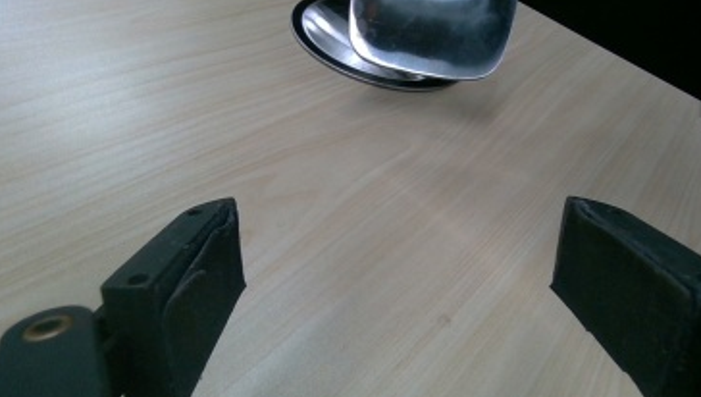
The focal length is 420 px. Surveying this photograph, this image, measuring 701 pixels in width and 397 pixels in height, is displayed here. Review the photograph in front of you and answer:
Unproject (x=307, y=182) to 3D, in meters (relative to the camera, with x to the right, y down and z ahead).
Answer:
(-0.022, -0.009, 0.218)

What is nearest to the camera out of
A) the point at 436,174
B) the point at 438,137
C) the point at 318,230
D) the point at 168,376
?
the point at 168,376

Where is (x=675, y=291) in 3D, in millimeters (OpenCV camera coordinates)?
(51, 15, 64)

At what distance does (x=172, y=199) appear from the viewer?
0.194m

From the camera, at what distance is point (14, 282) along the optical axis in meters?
0.156

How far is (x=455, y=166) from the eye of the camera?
25.2 centimetres

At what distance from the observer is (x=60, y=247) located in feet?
0.553

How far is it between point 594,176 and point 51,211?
307 millimetres

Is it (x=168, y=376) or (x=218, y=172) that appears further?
(x=218, y=172)

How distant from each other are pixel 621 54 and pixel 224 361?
0.552m

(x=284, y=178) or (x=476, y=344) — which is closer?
(x=476, y=344)

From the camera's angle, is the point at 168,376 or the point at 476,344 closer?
the point at 168,376

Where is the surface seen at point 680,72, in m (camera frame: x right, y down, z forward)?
(0.376, -0.144, 0.463)

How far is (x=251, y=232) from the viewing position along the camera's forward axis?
19.1 centimetres

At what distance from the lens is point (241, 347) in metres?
0.157

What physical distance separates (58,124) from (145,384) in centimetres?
19.3

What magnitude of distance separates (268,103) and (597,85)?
0.979 feet

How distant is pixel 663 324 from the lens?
2.61 inches

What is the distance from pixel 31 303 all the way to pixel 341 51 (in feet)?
0.777

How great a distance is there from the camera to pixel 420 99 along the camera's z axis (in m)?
0.292

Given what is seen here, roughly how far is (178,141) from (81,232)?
6.6 centimetres

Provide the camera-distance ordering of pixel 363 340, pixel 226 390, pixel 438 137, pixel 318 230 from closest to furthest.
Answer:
pixel 226 390
pixel 363 340
pixel 318 230
pixel 438 137

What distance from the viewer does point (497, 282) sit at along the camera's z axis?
20.1 cm
